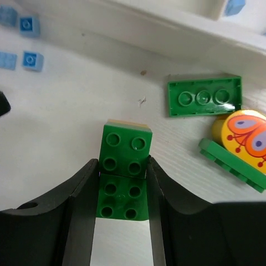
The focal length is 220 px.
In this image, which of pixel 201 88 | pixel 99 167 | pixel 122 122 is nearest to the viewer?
pixel 99 167

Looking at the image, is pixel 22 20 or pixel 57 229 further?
pixel 22 20

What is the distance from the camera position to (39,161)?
0.224 m

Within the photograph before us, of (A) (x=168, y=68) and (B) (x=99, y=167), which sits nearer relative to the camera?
(B) (x=99, y=167)

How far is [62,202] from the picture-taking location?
75mm

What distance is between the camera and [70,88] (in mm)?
216

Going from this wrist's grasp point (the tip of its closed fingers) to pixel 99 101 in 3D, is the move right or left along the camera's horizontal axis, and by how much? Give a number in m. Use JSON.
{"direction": "left", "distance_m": 0.026}

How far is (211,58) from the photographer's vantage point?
16.4cm

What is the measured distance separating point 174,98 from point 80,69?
95 mm

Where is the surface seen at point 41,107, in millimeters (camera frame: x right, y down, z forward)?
(-93, -26, 220)

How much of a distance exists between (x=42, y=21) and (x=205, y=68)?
165 mm

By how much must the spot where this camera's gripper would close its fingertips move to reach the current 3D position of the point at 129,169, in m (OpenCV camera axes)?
(0.004, 0.003, -0.012)

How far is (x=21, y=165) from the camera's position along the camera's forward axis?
22.6 cm

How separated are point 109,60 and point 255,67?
0.125 metres

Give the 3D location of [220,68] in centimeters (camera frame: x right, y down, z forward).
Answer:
(7.6, -5.5, 18.8)

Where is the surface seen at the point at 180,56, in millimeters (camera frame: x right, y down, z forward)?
(41, -66, 191)

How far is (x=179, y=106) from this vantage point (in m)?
0.198

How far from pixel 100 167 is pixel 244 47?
0.108m

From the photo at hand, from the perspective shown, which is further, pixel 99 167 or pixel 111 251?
pixel 111 251

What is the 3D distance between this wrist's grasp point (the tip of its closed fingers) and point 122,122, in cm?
3.4

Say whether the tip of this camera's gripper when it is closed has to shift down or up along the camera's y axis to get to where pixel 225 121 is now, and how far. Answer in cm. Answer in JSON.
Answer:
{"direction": "up", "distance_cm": 3.0}

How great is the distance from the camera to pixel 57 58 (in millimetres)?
215

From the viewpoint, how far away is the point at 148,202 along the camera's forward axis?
127 millimetres

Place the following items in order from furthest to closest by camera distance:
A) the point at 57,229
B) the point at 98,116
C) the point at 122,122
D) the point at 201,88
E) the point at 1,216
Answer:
the point at 98,116 → the point at 201,88 → the point at 122,122 → the point at 57,229 → the point at 1,216

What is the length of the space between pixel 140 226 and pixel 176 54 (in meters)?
0.166

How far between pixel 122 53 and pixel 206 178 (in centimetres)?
14.3

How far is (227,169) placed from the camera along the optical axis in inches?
7.08
